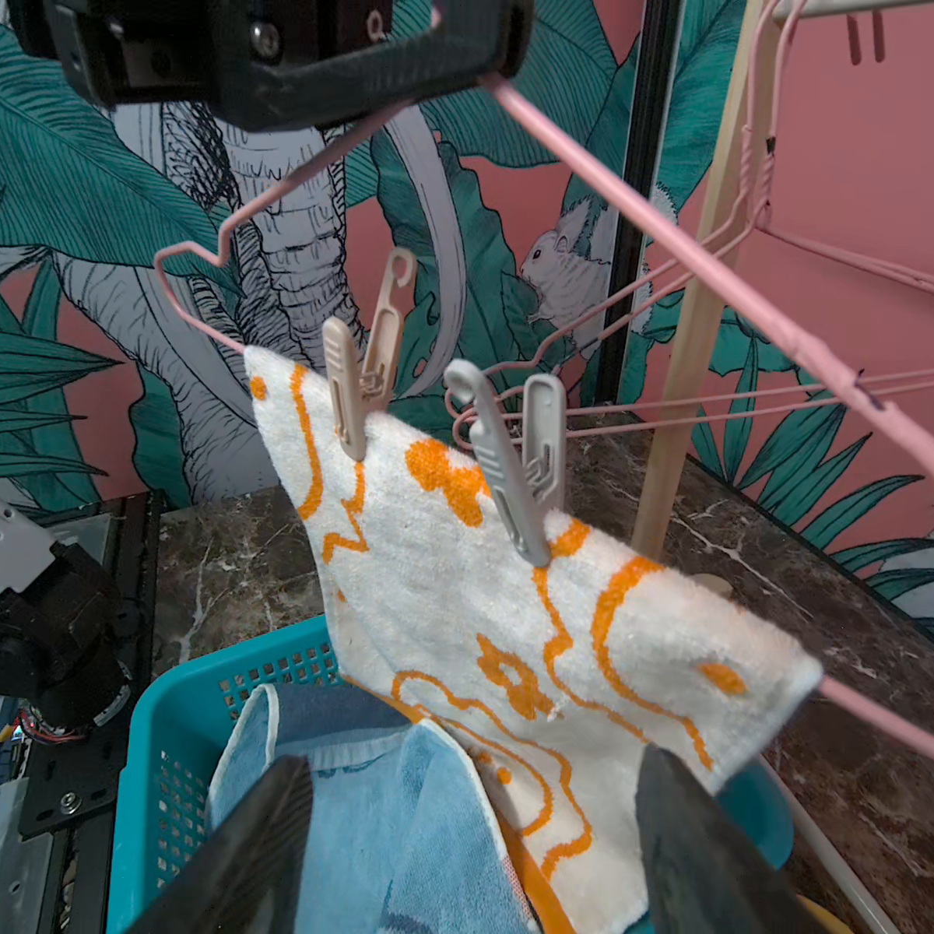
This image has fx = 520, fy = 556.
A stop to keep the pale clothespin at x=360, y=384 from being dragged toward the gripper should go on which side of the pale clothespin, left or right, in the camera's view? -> right
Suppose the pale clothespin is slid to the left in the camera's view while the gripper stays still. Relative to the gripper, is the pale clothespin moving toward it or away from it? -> away from it
